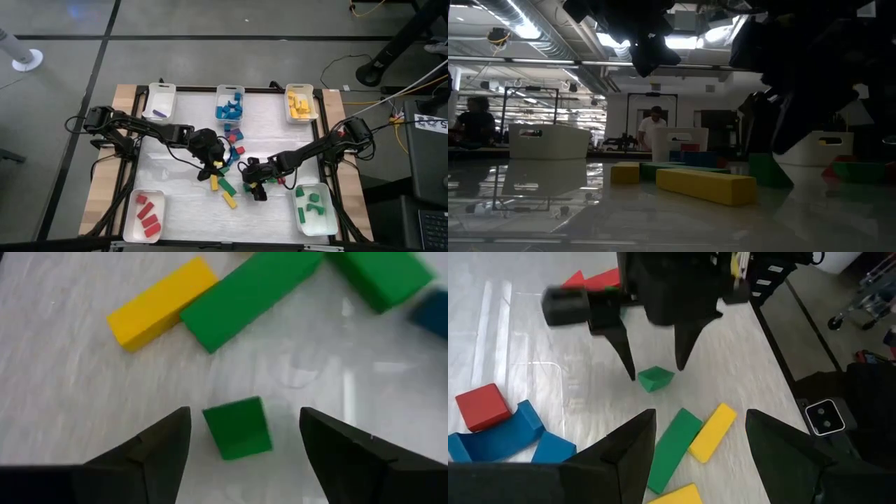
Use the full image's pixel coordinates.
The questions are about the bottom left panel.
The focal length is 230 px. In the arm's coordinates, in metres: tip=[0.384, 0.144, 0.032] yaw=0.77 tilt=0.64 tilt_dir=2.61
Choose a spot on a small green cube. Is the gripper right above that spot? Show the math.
Small green cube: pixel (238, 426)
Spot straight below the gripper: (246, 417)
Gap right in the picture ~ -0.004 m
Gap up in the picture ~ -0.004 m
Picture right, in the arm's axes = (cos(yaw), sin(yaw)) = (cos(0.77), sin(0.77)) = (0.718, 0.696)
Picture up, in the arm's axes = (-sin(yaw), cos(yaw)) = (-0.696, 0.718)
Move = gap right * picture right + gap up * picture up = -0.004 * (0.718, 0.696) + (-0.004) * (-0.696, 0.718) = (0.000, -0.006) m
Goal = tip + move = (0.384, 0.144) + (0.000, -0.006) = (0.384, 0.138) m
Distance to move = sqrt(0.000**2 + (-0.006)**2) = 0.006 m
Lined up (within 0.02 m)? 0.006 < 0.02, so yes
